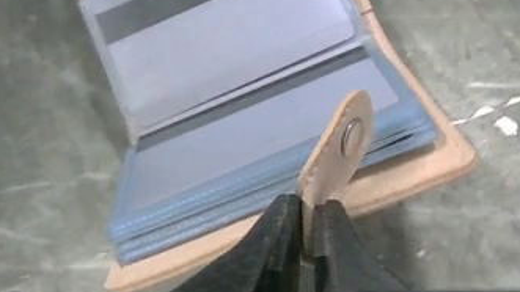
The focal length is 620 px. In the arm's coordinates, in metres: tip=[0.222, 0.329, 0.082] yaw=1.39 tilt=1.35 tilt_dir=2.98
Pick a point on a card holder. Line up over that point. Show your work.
Card holder: pixel (432, 164)
Going straight down, the gripper lands at: (320, 209)
Offset right in the image ≈ 0.029 m
Offset up in the image ≈ 0.019 m
Image right, in the arm's axes = (cos(yaw), sin(yaw)) = (cos(1.39), sin(1.39)) = (0.180, 0.984)
Image up, in the arm's axes = (-sin(yaw), cos(yaw)) = (-0.984, 0.180)
Move = offset right · image right + offset up · image up = 0.029 · (0.180, 0.984) + 0.019 · (-0.984, 0.180) = (-0.013, 0.032) m
New position = tip + move = (0.222, 0.329) + (-0.013, 0.032) = (0.209, 0.361) m
Distance to move = √((-0.013)² + 0.032²) = 0.035 m
Lined up before the move (within 0.02 m)? 0.035 ≥ 0.02, so no
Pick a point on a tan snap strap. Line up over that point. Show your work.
Tan snap strap: pixel (343, 148)
Going straight down, the gripper lands at: (320, 209)
Offset right in the image ≈ 0.007 m
Offset up in the image ≈ 0.014 m
Image right, in the arm's axes = (cos(yaw), sin(yaw)) = (cos(1.39), sin(1.39)) = (0.180, 0.984)
Image up, in the arm's axes = (-sin(yaw), cos(yaw)) = (-0.984, 0.180)
Move = offset right · image right + offset up · image up = 0.007 · (0.180, 0.984) + 0.014 · (-0.984, 0.180) = (-0.013, 0.009) m
New position = tip + move = (0.222, 0.329) + (-0.013, 0.009) = (0.209, 0.338) m
Distance to move = √((-0.013)² + 0.009²) = 0.016 m
Lined up before the move (within 0.02 m)? 0.016 < 0.02, so yes
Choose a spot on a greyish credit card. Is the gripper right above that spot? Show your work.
Greyish credit card: pixel (223, 22)
Going straight down, the gripper lands at: (320, 209)
Offset right in the image ≈ -0.041 m
Offset up in the image ≈ 0.088 m
Image right, in the arm's axes = (cos(yaw), sin(yaw)) = (cos(1.39), sin(1.39)) = (0.180, 0.984)
Image up, in the arm's axes = (-sin(yaw), cos(yaw)) = (-0.984, 0.180)
Move = offset right · image right + offset up · image up = -0.041 · (0.180, 0.984) + 0.088 · (-0.984, 0.180) = (-0.094, -0.025) m
New position = tip + move = (0.222, 0.329) + (-0.094, -0.025) = (0.128, 0.304) m
Distance to move = √((-0.094)² + (-0.025)²) = 0.097 m
Lined up (within 0.02 m)? 0.097 ≥ 0.02, so no
